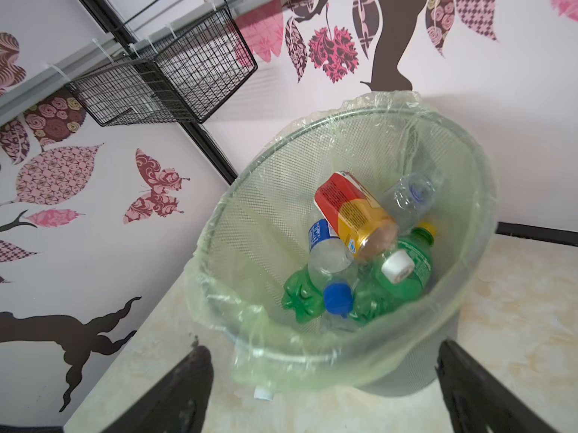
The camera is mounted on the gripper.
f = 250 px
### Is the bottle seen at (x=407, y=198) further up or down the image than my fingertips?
up

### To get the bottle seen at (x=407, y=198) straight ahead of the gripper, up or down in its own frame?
down

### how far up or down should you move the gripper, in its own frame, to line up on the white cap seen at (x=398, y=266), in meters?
down: 0.068

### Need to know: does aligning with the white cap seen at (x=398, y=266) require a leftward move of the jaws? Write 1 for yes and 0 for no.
0

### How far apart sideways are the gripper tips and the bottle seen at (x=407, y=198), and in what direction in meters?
right: 0.096

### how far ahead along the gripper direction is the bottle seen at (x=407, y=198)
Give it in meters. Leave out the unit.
0.193

